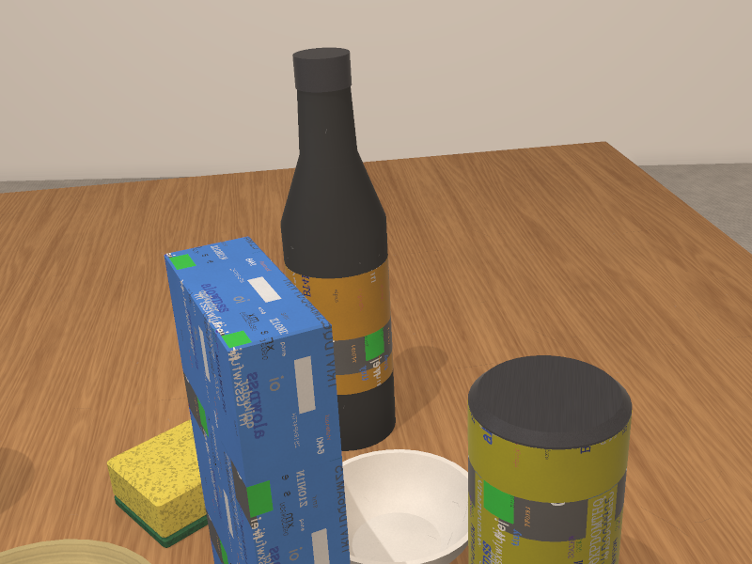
Q1. What's the camera's distance to the surface at 495,543? I need it in centimetres. Just the number.
A1. 36.9

Q2. What is the depth value of the bottle near 341,246? I need it in centimetres. Just the number.
A2. 48.1

Q3. The surface at 250,67 is how far from the camera? I need it in centimetres. Just the number.
A3. 283.6

Q4. Work out how much farther the surface at 64,242 lies from the camera than the bowl near 405,508 does. I need it in centimetres. Just the number.
A4. 38.3

Q5. is the surface at 348,412 further away than 31 centimeters from cam
(yes/no)
A5. yes

Q6. distance the bottle near 341,246 and the bowl near 405,508
I need it in centimetres. Just the number.
A6. 14.5

Q7. Which object lies further away from the lens, the surface at 438,15 or the surface at 318,352?
A7. surface at 438,15

Q8. How far away from the viewer does the surface at 181,505 sit? I need it in centimetres. Just the number.
A8. 46.5

